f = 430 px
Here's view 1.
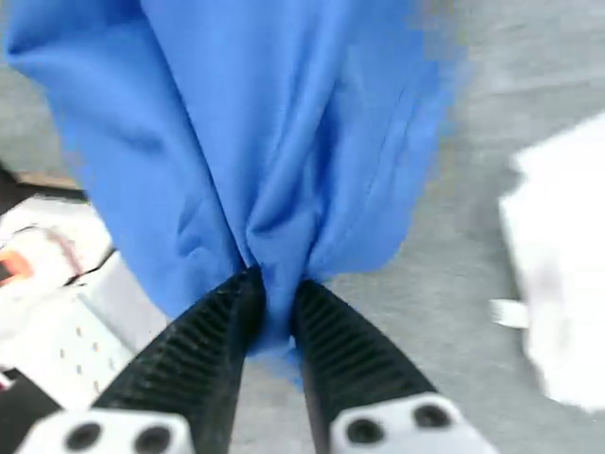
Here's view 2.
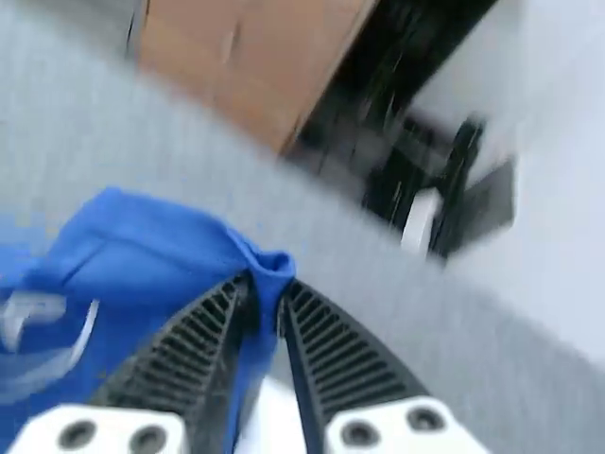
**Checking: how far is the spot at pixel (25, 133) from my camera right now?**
13.9 inches.

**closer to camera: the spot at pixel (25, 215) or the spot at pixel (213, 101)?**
The spot at pixel (25, 215).

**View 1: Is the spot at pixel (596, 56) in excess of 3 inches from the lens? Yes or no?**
Yes.

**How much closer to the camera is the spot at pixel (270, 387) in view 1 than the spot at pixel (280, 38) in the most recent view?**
25.7 inches.

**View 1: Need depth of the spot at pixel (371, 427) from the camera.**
3.0 inches.

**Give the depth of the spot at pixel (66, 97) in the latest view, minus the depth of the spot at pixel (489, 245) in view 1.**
6.9 inches.

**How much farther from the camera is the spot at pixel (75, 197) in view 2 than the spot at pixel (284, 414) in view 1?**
2.2 inches.

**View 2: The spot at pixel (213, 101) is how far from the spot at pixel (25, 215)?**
34.2 inches.

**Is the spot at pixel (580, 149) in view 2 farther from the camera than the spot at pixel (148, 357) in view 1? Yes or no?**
Yes.

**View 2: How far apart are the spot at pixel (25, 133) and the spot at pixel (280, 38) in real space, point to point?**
26.9 inches.

